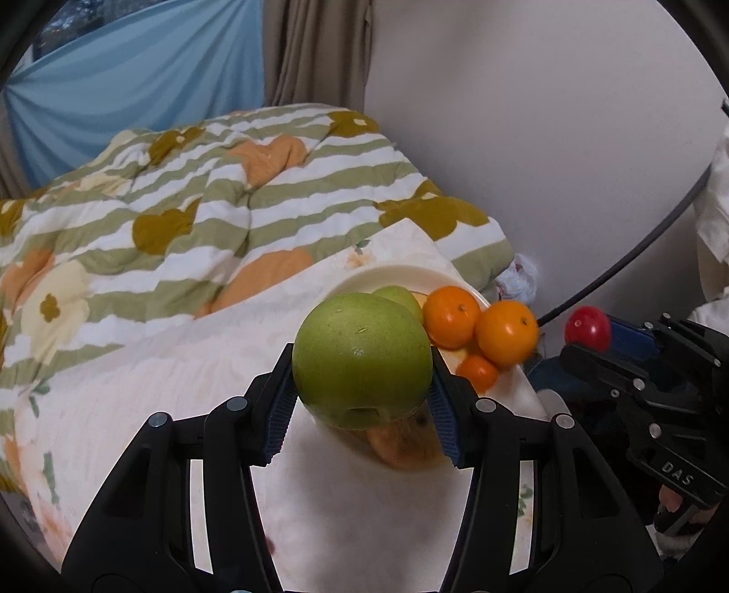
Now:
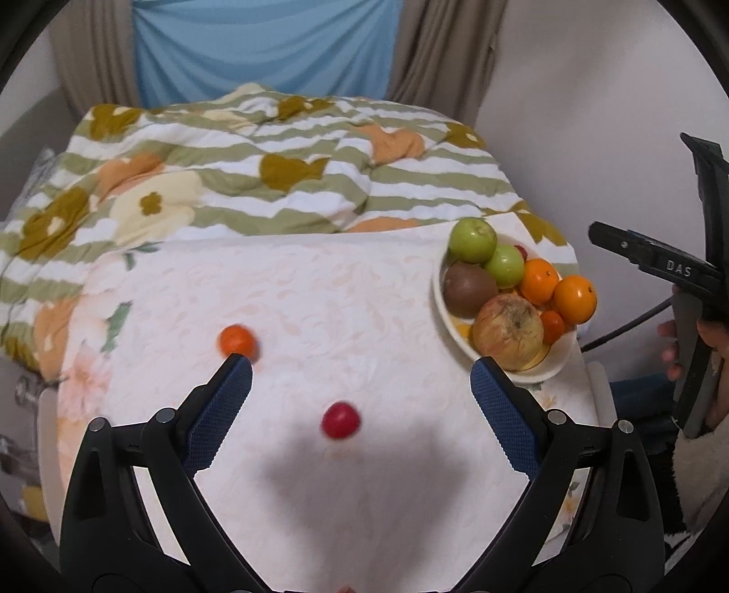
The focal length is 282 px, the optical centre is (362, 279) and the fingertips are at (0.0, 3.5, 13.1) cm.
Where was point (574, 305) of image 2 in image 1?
[505, 345]
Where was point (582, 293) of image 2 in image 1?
[513, 328]
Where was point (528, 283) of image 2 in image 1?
[435, 326]
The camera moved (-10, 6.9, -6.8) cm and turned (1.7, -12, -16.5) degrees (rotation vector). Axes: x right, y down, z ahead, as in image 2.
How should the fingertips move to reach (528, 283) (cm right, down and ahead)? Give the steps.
Same point in image 1: (435, 326)
Lens distortion: large, but it mostly cancels out here
Corrected for the turn = (435, 326) rotated by (-1.7, 12, 16.5) degrees = (483, 368)
Parallax in y = 368 - 283 = 85 px
Pixels from centre = 368 - 279 = 89 px
Depth = (focal length · move down - pixels from centre · move ahead) / parallax = (282 · 6.9 - 89 · (-6.8)) / 85 = (1945.8 - (-605.2)) / 85 = 2551 / 85 = 30.0 cm
Right of the camera ≈ 20.2 cm
Down from the camera ≈ 0.5 cm
From the fingertips = (right, down, depth) - fingertips = (20.2, 0.5, 30.0) - (0.0, 3.5, 13.1) = (20.2, -3.0, 16.9) cm
Between the fingers? no
